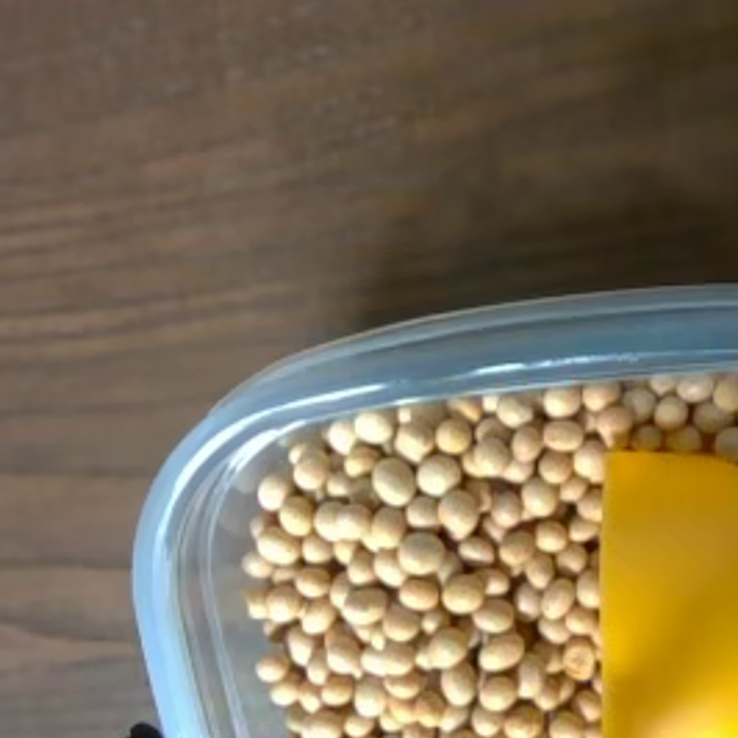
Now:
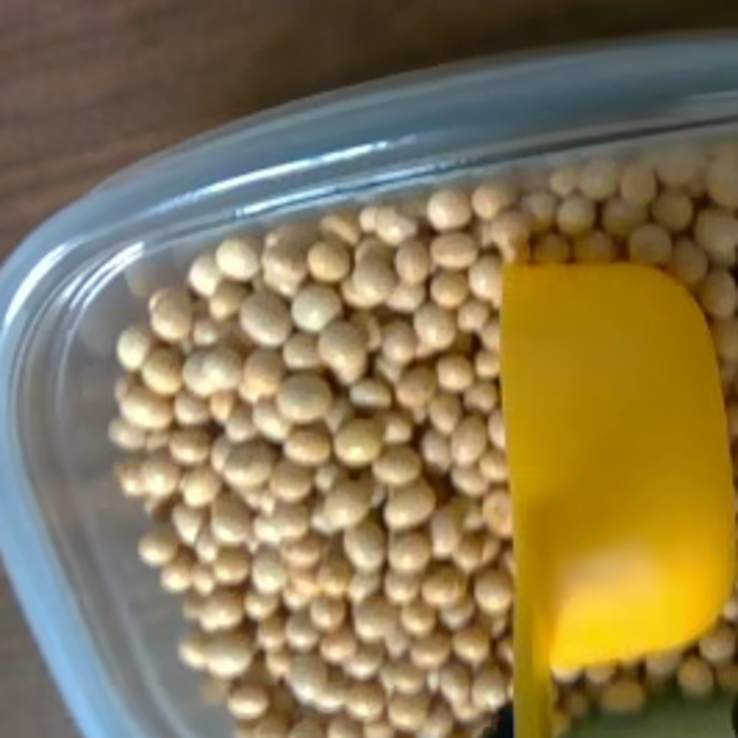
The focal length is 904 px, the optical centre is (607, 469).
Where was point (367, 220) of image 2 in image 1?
[489, 404]
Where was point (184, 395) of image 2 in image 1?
[313, 537]
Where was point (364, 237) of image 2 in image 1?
[485, 417]
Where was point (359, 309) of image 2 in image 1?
[475, 478]
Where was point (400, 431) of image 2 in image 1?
[499, 585]
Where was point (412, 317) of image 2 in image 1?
[520, 488]
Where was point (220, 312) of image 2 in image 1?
[354, 470]
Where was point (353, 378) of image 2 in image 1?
[463, 536]
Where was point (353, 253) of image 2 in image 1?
[475, 431]
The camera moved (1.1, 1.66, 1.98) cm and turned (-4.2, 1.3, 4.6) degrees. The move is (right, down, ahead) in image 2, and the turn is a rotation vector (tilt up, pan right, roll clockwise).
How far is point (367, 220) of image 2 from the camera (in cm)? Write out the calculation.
Match in image 1: (489, 404)
Lens distortion: small
Corrected for the turn = (489, 404) rotated by (4.2, -1.3, -4.6) degrees = (460, 347)
Disparity in y = 347 − 220 = 127 px
Pixels from centre = 347 − 469 = -122 px
Depth = (focal length × move down − pixels from centre × move ahead) ÷ disparity = (904 × 1.66 − (-122) × 1.98) ÷ 127 = (1500.64 − (-241.56)) ÷ 127 = 1742.2 ÷ 127 = 13.7 cm
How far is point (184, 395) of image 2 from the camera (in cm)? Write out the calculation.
Match in image 1: (313, 537)
Lens distortion: small
Corrected for the turn = (313, 537) rotated by (4.2, -1.3, -4.6) degrees = (295, 495)
Disparity in x = 295 − 184 = 111 px
Pixels from centre = 295 − 607 = -312 px
Depth = (focal length × move right − pixels from centre × move ahead) ÷ disparity = (904 × 1.1 − (-312) × 1.98) ÷ 111 = (994.4 − (-617.76)) ÷ 111 = 1612.16 ÷ 111 = 14.5 cm
